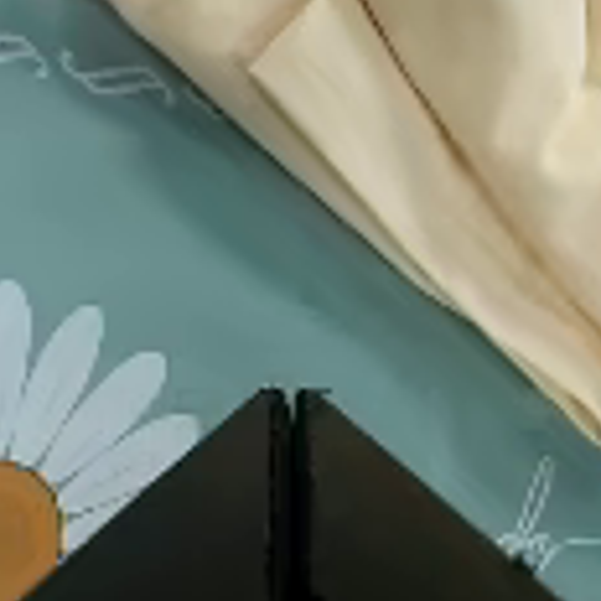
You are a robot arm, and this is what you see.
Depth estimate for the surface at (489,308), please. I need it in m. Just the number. 0.36
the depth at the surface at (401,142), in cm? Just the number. 35
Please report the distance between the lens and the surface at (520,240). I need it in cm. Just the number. 37
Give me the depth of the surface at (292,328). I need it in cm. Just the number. 34
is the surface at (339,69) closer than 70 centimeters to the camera yes
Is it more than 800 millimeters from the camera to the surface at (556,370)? no
